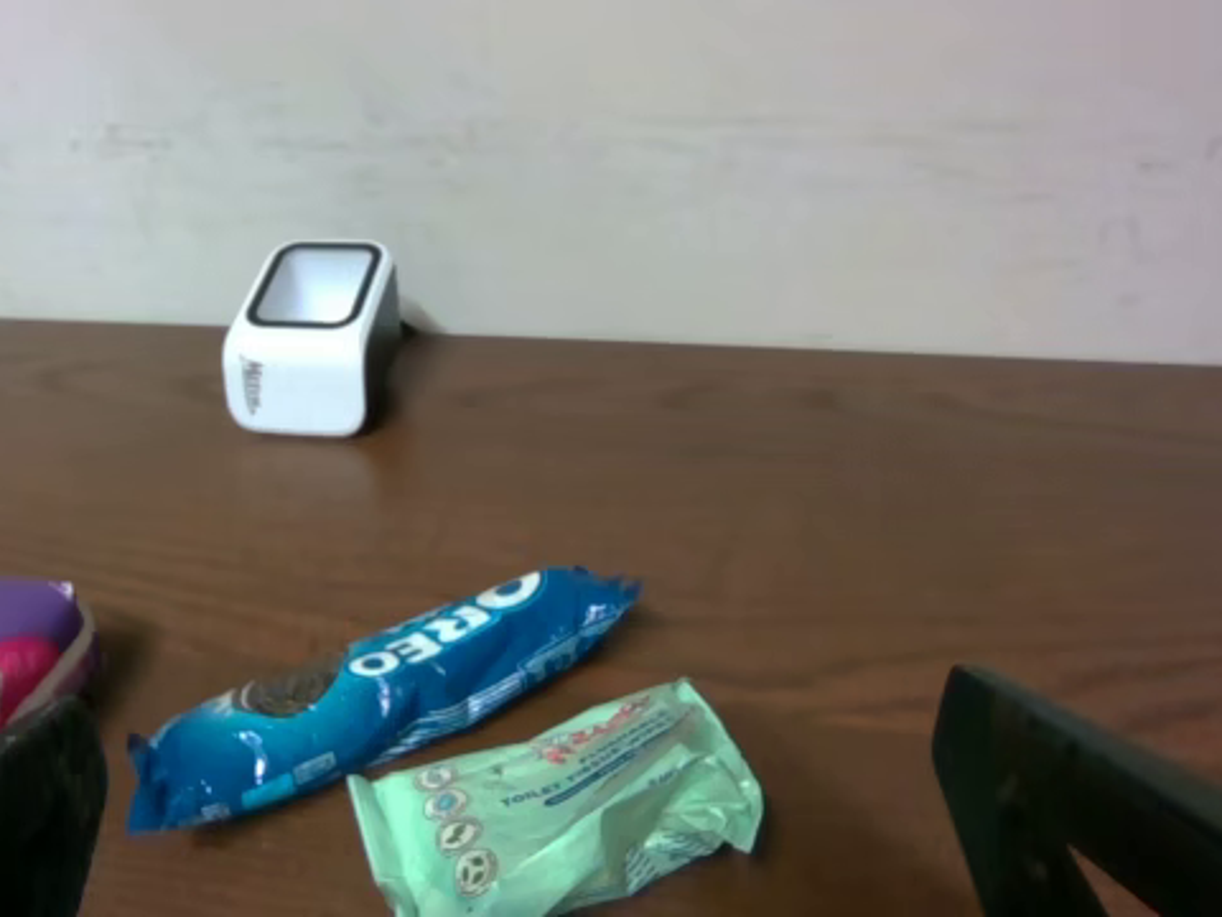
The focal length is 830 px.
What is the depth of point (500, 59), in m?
0.528
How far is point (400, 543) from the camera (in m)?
0.408
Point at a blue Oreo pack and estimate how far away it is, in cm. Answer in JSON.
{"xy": [393, 686], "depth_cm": 28.6}
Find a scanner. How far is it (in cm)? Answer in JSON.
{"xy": [309, 342], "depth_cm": 47.6}
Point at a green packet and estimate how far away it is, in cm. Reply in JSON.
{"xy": [558, 796], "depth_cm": 24.3}
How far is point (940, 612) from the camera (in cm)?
35.0
